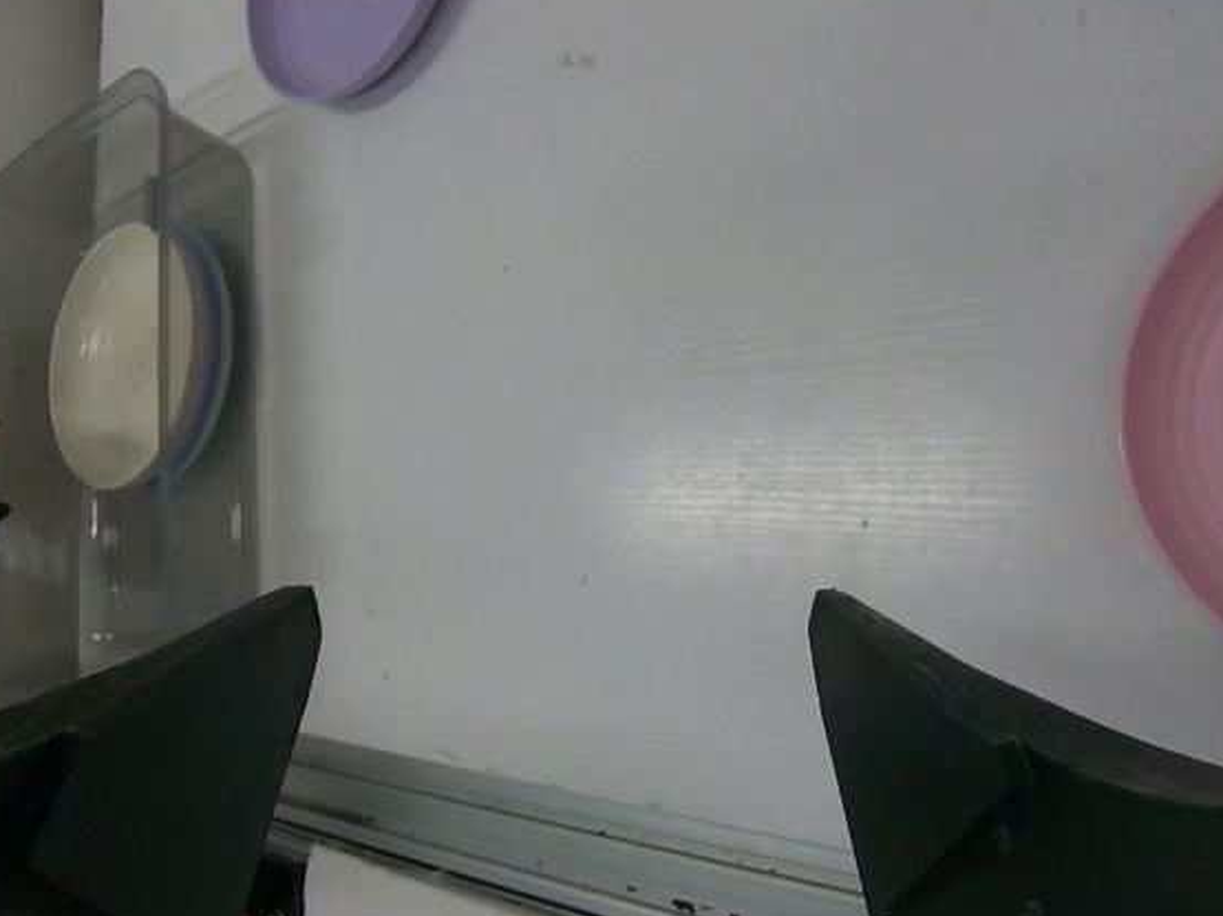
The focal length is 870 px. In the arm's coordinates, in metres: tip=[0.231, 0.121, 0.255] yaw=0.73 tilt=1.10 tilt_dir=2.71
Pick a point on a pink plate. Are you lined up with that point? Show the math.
Pink plate: at (1215, 462)
Going straight down, the gripper lands at: (949, 590)
Error right in the picture ≈ 0.088 m
Error up in the picture ≈ 0.044 m
Picture right, in the arm's axes = (cos(yaw), sin(yaw)) = (cos(0.73), sin(0.73)) = (0.745, 0.667)
Picture up, in the arm's axes = (-sin(yaw), cos(yaw)) = (-0.667, 0.745)
Move = error right * picture right + error up * picture up = 0.088 * (0.745, 0.667) + 0.044 * (-0.667, 0.745) = (0.036, 0.091) m
Goal = tip + move = (0.231, 0.121) + (0.036, 0.091) = (0.267, 0.212) m
Length of the move = sqrt(0.036^2 + 0.091^2) = 0.098 m
Lined up (within 0.02 m)? 0.098 >= 0.02, so no
